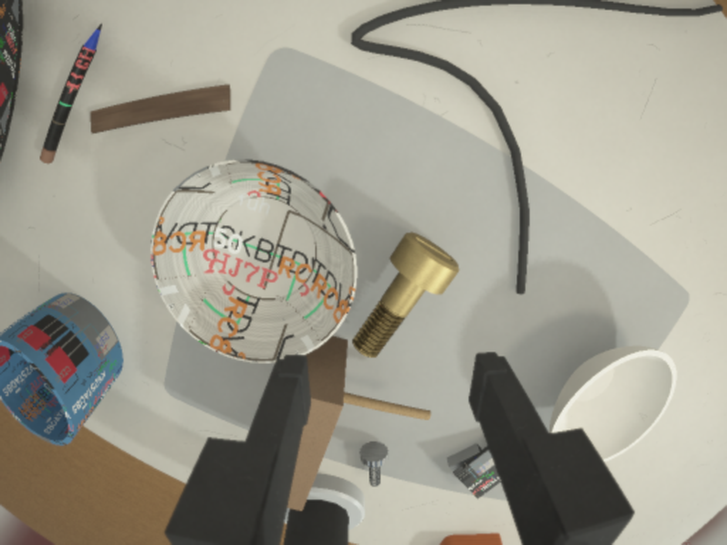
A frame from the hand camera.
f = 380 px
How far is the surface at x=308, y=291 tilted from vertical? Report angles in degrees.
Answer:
40 deg
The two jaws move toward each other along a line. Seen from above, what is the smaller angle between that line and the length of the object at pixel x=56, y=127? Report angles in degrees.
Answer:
54 deg
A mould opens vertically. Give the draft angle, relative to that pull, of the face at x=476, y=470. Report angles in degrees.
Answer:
75 deg
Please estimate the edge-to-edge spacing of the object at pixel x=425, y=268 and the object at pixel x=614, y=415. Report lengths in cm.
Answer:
12 cm
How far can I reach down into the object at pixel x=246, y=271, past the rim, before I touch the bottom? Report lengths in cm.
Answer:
4 cm
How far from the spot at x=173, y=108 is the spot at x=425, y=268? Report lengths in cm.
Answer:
18 cm
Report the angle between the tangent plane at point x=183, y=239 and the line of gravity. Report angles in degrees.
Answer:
36 deg
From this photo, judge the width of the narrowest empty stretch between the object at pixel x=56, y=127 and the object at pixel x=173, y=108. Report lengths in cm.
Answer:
2 cm
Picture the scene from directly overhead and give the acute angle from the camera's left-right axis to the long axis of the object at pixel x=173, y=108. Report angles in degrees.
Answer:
0 deg
